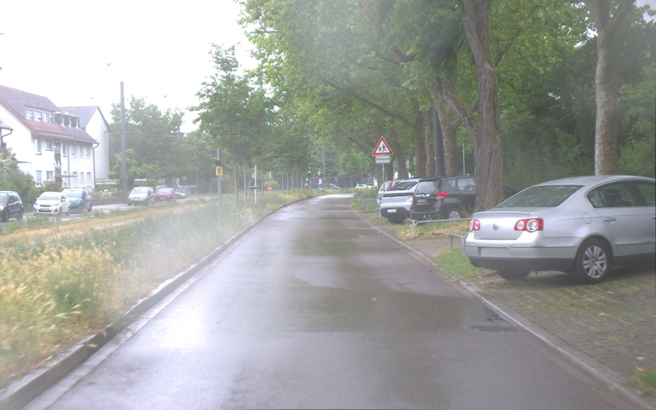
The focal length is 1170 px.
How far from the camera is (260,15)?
4586cm

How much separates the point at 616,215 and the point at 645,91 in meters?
15.7

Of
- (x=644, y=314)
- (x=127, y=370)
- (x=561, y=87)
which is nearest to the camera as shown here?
(x=127, y=370)

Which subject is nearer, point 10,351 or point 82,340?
point 10,351

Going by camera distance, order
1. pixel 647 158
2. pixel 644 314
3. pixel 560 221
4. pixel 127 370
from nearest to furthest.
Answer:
pixel 127 370
pixel 644 314
pixel 560 221
pixel 647 158

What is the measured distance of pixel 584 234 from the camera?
15915mm

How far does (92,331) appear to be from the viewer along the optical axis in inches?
432

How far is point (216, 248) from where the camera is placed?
2241 cm

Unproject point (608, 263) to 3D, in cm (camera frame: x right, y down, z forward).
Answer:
(390, 86, 1617)

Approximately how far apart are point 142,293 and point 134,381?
4.85 metres

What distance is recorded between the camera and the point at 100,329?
11.3m

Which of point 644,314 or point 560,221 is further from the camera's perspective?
point 560,221

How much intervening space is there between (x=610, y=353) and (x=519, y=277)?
6.78 m

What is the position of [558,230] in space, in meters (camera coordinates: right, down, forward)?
(3.15, 0.39, 15.83)

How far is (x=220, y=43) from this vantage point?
1881 inches

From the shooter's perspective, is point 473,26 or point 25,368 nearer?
point 25,368

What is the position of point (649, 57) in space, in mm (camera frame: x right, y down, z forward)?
(10210, -4480, 36950)

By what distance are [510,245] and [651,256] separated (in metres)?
2.11

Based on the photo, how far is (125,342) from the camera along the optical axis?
1145 centimetres

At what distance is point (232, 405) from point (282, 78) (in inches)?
2068

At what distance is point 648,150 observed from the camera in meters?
33.1

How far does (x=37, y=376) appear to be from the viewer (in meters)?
8.66

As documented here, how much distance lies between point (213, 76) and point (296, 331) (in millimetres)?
37082
